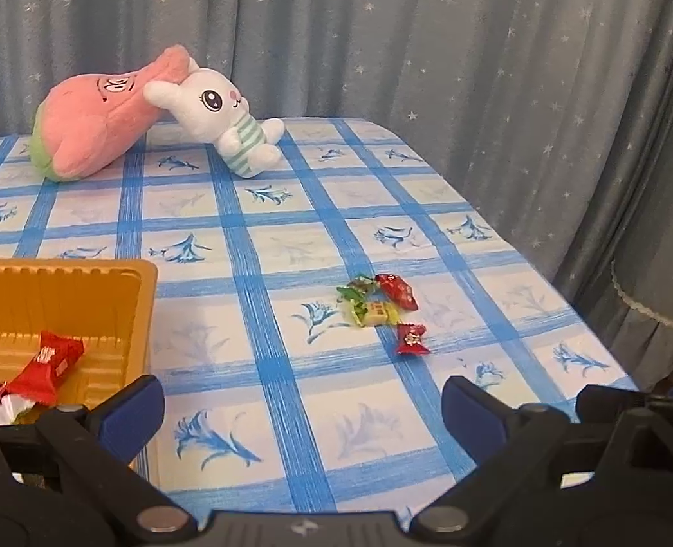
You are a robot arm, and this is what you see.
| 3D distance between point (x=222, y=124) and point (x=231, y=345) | 30 centimetres |
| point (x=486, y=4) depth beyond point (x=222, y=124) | 27 centimetres |
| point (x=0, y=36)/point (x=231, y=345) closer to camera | point (x=231, y=345) |
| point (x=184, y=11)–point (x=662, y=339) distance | 151 centimetres |
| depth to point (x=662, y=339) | 122 centimetres |
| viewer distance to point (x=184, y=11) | 65 centimetres |
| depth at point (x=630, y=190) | 129 centimetres |
